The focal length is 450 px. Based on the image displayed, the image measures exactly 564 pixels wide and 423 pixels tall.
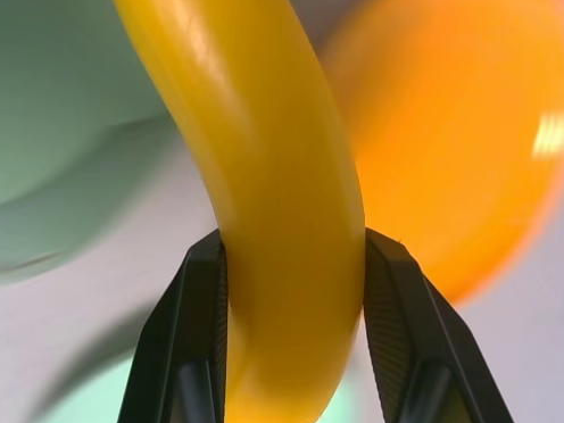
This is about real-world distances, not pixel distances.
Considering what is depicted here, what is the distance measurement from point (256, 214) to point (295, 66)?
3.4 cm

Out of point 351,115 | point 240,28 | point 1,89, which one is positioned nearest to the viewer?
point 240,28

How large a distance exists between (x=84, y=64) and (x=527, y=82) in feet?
0.740

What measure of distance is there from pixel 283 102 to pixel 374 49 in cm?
12.9

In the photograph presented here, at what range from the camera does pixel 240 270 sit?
0.112 m

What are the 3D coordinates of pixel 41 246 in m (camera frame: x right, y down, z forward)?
(-0.096, 0.014, 0.172)

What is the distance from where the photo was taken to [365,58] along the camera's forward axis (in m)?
0.205

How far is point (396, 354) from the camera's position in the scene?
9.5cm

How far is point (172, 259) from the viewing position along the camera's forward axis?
0.644 feet

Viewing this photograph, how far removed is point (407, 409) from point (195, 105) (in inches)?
3.04

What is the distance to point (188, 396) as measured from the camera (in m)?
0.081

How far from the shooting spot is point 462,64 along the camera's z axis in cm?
22.9

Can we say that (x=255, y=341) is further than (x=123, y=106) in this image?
No

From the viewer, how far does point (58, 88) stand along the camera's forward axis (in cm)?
15.9

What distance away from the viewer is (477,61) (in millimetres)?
232

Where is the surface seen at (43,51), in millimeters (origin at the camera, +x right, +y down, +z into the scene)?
(-85, -57, 154)

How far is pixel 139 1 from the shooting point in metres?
0.092

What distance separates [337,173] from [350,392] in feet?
0.674

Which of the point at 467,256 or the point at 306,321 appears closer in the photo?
the point at 306,321

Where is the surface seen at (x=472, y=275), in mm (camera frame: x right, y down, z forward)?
(118, 40, 284)

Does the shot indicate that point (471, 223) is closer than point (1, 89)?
No

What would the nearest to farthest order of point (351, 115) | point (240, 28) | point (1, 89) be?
1. point (240, 28)
2. point (1, 89)
3. point (351, 115)

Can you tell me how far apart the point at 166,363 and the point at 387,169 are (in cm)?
17.6
